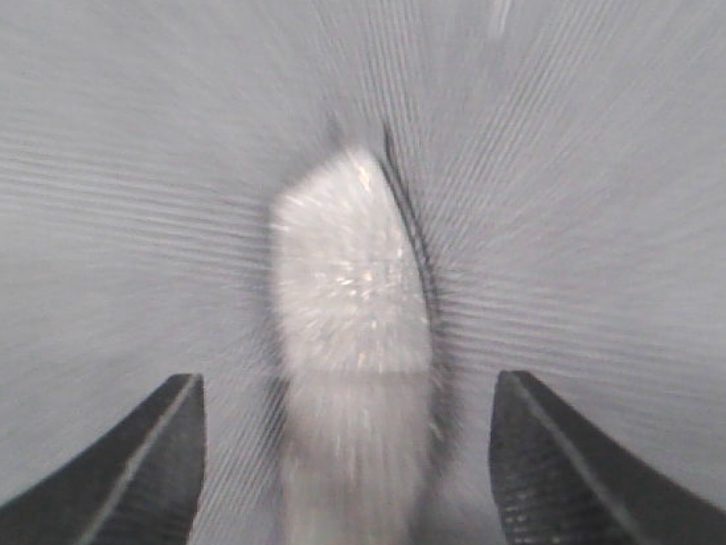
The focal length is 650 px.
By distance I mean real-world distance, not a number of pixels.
distance between the spot at (329, 488) and the spot at (403, 171): 83 mm
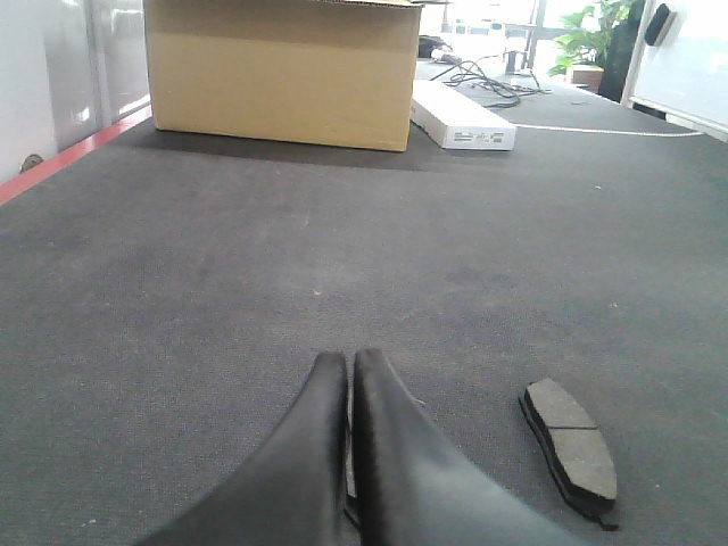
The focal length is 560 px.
distance between the spot at (342, 230) and the spot at (113, 89): 682 mm
